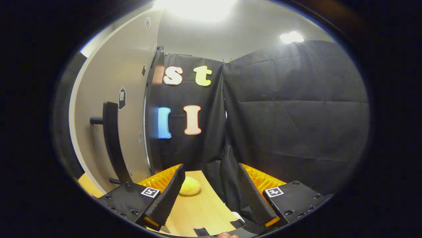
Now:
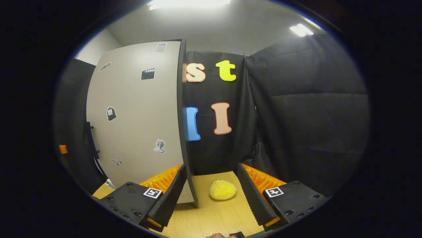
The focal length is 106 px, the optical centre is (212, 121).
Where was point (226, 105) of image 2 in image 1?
[198, 108]
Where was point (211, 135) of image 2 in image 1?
[181, 134]
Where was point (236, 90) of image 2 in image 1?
[209, 94]
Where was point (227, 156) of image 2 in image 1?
[197, 156]
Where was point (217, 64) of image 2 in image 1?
[194, 69]
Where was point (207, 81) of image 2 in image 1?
[183, 84]
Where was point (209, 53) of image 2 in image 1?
[190, 57]
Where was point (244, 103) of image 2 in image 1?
[215, 107]
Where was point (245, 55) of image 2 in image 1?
[224, 62]
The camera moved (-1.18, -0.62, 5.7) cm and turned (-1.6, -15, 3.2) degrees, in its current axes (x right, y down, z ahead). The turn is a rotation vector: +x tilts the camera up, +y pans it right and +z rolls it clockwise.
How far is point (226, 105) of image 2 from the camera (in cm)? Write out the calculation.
In image 1: (198, 108)
Lens distortion: small
With the camera's turn undone = (198, 108) rotated by (1.6, 15, -3.2) degrees = (225, 105)
Shift in x = 225 - 226 = -1 px, too small to triangulate
Depth by eye ≈ 100.8 cm
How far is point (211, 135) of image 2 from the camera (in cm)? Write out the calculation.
In image 1: (181, 134)
Lens distortion: small
With the camera's turn undone = (181, 134) rotated by (1.6, 15, -3.2) degrees = (210, 131)
Shift in y = 131 - 135 = -4 px, too small to triangulate
Depth by eye ≈ 95.7 cm
